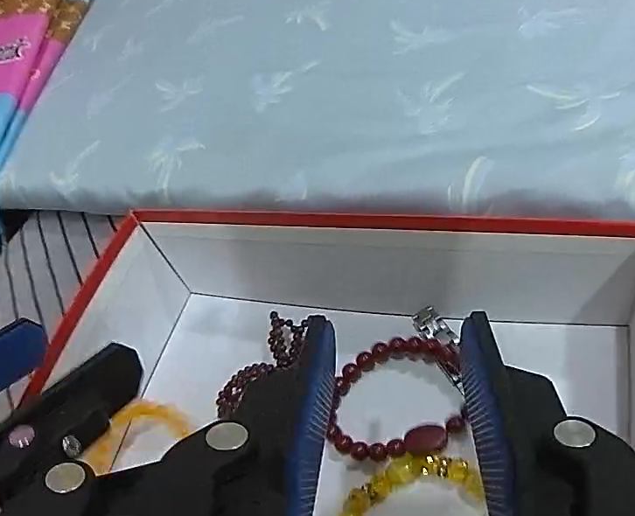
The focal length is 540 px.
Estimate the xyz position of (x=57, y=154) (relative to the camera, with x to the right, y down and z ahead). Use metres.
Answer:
(-0.198, -0.072, 0.370)

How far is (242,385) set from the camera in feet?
0.77

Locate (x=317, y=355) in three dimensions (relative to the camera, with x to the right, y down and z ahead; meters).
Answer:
(0.000, 0.020, 0.110)

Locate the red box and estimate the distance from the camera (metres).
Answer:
[392,221], 0.201 metres

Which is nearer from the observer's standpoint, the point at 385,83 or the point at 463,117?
the point at 463,117

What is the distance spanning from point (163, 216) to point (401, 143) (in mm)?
122

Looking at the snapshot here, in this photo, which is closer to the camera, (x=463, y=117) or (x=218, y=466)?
(x=218, y=466)

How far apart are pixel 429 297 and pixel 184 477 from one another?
167 mm

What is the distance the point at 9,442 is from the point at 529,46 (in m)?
0.32

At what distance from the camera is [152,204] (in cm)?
31.2

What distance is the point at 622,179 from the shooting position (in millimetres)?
208

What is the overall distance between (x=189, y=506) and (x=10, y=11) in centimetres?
62.6

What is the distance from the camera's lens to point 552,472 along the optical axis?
0.07 metres

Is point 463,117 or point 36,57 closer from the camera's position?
point 463,117

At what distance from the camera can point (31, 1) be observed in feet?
1.65

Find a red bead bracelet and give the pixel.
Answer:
(382, 439)

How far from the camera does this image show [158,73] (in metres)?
0.40

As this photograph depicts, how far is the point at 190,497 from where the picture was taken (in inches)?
2.77

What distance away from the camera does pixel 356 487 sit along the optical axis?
0.655 feet
